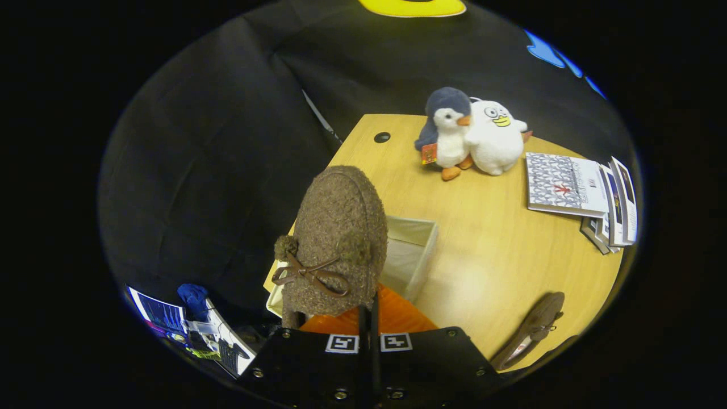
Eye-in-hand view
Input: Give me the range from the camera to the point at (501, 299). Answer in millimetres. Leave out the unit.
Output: 273
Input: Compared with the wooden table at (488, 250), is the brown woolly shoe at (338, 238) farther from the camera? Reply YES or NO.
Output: NO.
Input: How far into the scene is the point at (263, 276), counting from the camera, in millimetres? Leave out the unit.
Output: 872
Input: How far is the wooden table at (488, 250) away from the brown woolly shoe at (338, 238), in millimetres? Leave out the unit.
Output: 368
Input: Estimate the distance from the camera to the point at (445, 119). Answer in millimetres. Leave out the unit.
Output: 311
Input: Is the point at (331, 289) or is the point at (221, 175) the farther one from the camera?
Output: point at (221, 175)
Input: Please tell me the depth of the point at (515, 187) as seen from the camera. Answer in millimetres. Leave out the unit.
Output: 374
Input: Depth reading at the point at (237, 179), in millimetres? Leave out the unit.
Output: 628
